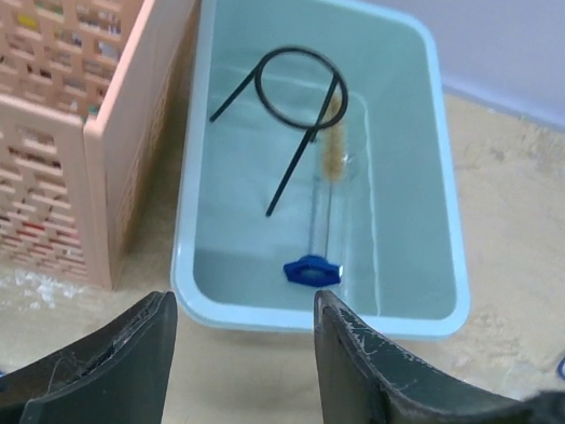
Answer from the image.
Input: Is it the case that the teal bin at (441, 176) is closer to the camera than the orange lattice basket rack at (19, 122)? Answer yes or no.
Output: No
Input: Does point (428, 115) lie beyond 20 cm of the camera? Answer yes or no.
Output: Yes
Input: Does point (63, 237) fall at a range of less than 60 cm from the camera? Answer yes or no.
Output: Yes
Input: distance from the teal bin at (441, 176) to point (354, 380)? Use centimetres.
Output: Estimated: 31.9 cm.
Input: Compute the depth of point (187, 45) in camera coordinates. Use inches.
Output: It's roughly 15.3 in from the lens.
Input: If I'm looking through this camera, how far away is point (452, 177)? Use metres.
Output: Approximately 0.378 m.
